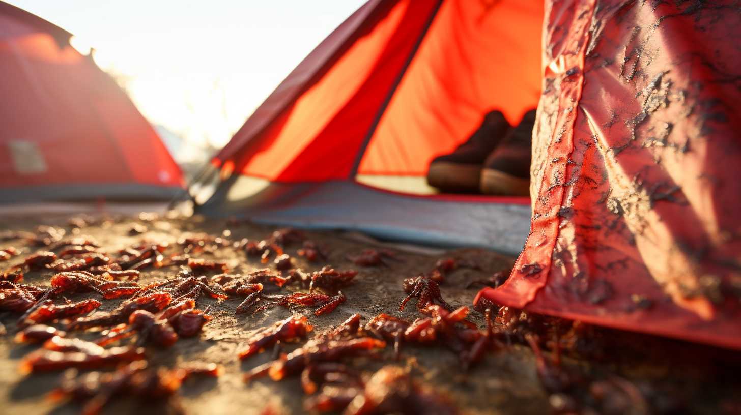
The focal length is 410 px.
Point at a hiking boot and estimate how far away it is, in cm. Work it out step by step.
Location: (510, 161)
Opposite edges: (496, 194), (533, 110)
Apparent span = sqrt((533 - 496)**2 + (194 - 110)**2) = 92 px
True span ~ 18.0 cm
Distance = focal length * true span / apparent span = 410 * 18.0 / 92 = 80.2 cm
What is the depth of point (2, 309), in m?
0.483
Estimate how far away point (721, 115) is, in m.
0.396
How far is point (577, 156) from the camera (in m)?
0.486
